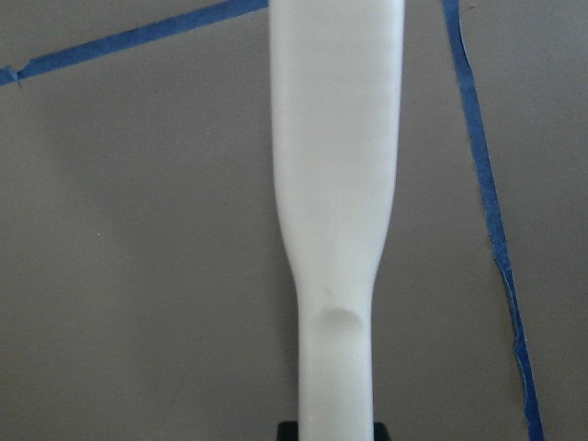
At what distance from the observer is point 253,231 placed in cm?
27.8

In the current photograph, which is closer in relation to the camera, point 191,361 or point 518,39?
point 518,39

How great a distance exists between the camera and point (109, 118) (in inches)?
10.60

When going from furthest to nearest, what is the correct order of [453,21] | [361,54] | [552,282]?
1. [552,282]
2. [453,21]
3. [361,54]

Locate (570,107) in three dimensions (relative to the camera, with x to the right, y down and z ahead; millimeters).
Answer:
(172, -70, 265)

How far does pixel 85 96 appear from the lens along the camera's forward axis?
0.267 meters

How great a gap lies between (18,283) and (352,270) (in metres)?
0.264

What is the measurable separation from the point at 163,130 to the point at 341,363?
205 mm

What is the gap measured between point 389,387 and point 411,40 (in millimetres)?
227

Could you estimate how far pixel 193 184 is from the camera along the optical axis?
0.275 metres

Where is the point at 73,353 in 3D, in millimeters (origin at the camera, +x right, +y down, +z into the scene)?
(-152, 92, 292)

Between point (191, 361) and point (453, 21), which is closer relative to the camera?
point (453, 21)

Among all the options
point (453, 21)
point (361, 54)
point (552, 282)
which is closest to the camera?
point (361, 54)

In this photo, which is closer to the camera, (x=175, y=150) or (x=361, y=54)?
(x=361, y=54)

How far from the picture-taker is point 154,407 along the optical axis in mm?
297

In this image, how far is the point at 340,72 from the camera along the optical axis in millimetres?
114

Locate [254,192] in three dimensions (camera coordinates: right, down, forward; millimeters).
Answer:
(-27, -17, 275)

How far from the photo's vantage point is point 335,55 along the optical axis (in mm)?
113

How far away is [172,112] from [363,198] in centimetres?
18.9

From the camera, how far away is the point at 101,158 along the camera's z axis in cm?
27.3

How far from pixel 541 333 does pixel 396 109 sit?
238 millimetres

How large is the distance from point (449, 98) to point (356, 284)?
19.0cm

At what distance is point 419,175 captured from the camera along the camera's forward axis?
272 mm
